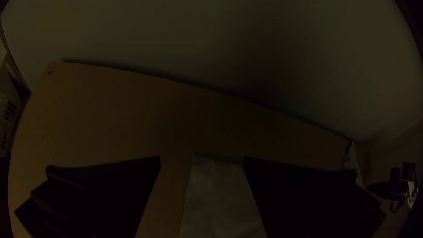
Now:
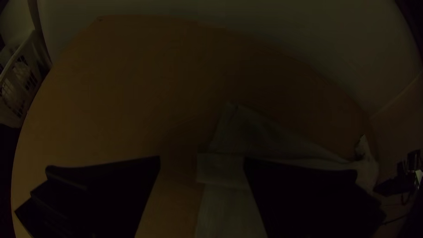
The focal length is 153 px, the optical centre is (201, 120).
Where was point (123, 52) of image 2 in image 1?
[74, 147]
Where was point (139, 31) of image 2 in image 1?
[94, 96]
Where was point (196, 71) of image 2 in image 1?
[169, 192]
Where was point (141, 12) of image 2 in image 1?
[100, 53]
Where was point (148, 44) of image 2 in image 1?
[103, 132]
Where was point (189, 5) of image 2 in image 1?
[166, 46]
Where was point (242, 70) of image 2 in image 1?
[237, 175]
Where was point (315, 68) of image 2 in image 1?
[328, 121]
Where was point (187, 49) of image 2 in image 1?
[158, 143]
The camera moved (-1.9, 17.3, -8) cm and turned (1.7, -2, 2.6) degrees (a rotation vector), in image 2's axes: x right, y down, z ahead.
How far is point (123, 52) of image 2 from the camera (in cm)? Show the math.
Match in image 1: (74, 147)
Lens distortion: too large to triangulate
Depth: about 23.2 cm
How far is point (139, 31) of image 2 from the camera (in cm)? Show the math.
Match in image 1: (94, 96)
Lens distortion: too large to triangulate
Depth: about 27.2 cm
